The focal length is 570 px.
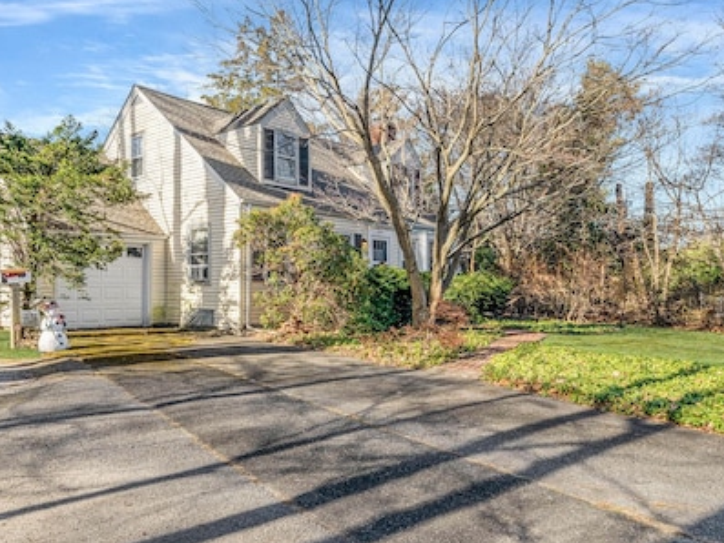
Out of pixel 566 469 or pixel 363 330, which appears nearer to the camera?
pixel 566 469

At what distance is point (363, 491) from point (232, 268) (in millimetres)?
10533

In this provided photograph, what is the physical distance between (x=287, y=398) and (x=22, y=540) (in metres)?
4.34

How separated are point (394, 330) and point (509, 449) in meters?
6.89

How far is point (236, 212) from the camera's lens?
14.3m

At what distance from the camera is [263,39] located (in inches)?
469

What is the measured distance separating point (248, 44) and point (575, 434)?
10103 millimetres

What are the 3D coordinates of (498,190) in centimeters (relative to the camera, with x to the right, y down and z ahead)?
(287, -176, 1281)

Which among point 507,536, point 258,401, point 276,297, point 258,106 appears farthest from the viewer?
point 258,106

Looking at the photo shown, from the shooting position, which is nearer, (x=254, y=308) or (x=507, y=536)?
(x=507, y=536)

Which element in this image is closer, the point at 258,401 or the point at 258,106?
the point at 258,401

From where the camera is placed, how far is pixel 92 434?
552 centimetres

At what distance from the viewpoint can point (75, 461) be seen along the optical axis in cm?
473

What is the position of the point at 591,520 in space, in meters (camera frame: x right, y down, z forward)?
(1.54, 1.70, 4.18)

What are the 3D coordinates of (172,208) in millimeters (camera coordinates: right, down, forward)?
(-5480, -1810, 15761)

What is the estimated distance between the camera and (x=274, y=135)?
16886mm

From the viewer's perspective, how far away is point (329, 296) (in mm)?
12952

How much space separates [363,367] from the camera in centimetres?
1012

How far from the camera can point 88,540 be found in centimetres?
333

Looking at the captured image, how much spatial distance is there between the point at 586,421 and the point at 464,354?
14.2 feet

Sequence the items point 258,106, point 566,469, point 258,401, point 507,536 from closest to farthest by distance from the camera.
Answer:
1. point 507,536
2. point 566,469
3. point 258,401
4. point 258,106

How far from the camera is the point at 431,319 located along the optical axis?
40.4ft

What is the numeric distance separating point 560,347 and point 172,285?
10108 mm
